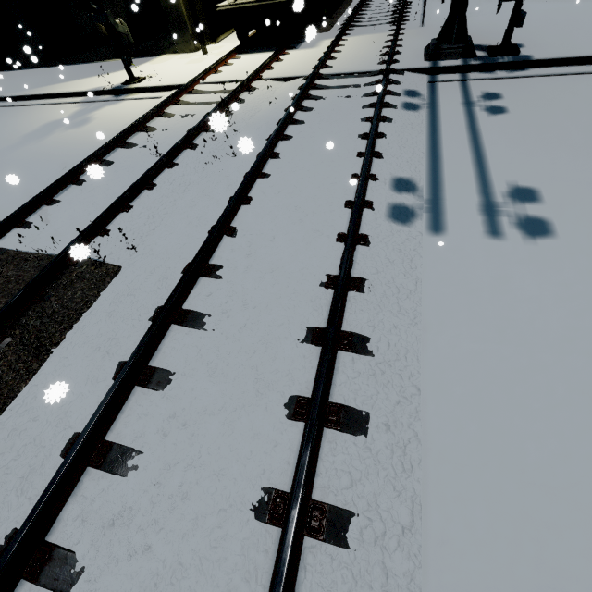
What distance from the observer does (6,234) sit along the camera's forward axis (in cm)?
574

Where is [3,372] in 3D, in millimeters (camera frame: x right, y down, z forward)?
(-3701, 965, 3742)

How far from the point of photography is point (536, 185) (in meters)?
4.81

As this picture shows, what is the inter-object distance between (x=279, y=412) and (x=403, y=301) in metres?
1.98

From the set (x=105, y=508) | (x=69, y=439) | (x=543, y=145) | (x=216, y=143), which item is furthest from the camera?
(x=216, y=143)

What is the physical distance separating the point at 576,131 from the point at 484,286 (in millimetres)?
4695

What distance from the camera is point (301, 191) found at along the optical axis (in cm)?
530

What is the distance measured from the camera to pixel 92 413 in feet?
10.2

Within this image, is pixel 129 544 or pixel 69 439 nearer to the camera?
pixel 129 544

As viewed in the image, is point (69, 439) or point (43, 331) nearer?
point (69, 439)

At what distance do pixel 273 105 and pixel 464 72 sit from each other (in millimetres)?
5304

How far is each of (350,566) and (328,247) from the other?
3.38 m

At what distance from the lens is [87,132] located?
9.17 m

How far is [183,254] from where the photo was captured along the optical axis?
180 inches

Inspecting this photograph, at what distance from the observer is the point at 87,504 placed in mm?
2604

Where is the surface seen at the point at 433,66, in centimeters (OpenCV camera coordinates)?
(378, -632, 814)

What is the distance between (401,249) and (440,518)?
3.06 metres

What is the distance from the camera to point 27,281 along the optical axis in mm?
4801

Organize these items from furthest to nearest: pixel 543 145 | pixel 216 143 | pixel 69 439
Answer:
pixel 216 143 > pixel 543 145 > pixel 69 439

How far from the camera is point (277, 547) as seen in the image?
2.25m

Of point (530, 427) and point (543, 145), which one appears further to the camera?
point (543, 145)

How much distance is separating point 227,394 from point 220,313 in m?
1.09

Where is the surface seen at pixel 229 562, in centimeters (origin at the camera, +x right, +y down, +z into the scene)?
(-50, 201, 223)
